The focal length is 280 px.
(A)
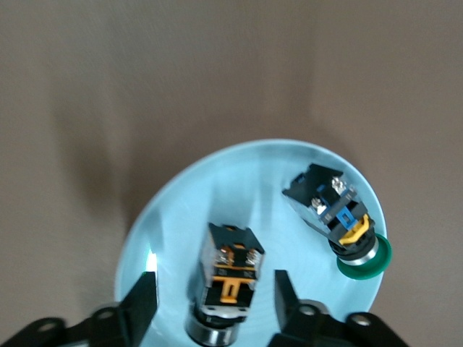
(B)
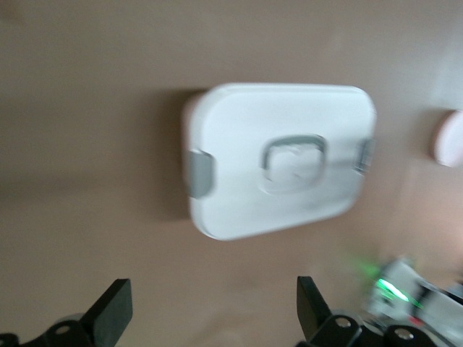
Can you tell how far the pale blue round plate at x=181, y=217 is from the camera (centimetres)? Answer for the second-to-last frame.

17.2

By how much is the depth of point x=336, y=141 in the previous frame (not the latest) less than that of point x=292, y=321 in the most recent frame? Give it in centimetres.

67.0

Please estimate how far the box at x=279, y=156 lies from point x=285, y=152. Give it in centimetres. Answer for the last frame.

1.1

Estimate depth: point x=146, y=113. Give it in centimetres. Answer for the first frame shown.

15.7

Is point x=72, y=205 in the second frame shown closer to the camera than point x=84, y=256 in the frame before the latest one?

no

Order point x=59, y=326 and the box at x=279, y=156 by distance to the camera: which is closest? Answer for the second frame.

point x=59, y=326

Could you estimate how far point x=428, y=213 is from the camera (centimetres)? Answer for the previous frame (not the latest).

22.8

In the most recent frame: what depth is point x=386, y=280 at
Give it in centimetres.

99.6

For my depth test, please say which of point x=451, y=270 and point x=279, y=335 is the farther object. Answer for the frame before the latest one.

point x=451, y=270

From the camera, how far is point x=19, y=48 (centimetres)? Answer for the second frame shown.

37.9

